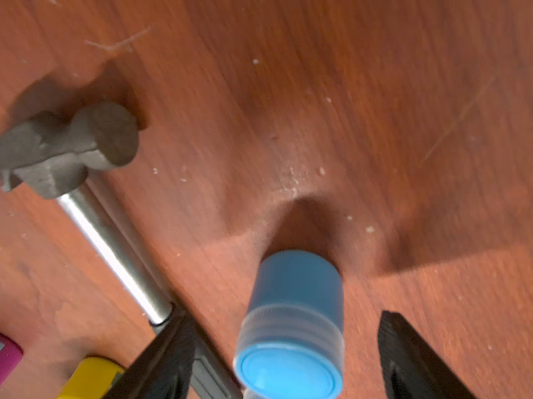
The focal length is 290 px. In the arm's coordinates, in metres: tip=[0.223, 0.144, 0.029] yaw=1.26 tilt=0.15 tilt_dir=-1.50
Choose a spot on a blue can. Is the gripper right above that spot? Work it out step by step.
Blue can: pixel (294, 317)
Spot straight below the gripper: (290, 332)
Gap right in the picture ≈ 0.002 m
Gap up in the picture ≈ 0.015 m
Picture right, in the arm's axes = (cos(yaw), sin(yaw)) = (cos(1.26), sin(1.26)) = (0.306, 0.952)
Picture up, in the arm's axes = (-sin(yaw), cos(yaw)) = (-0.952, 0.306)
Move = gap right * picture right + gap up * picture up = 0.002 * (0.306, 0.952) + 0.015 * (-0.952, 0.306) = (-0.014, 0.006) m
New position = tip + move = (0.223, 0.144) + (-0.014, 0.006) = (0.209, 0.150) m
Distance to move = sqrt((-0.014)^2 + 0.006^2) = 0.015 m
Lined up (within 0.02 m)? 0.015 < 0.02, so yes
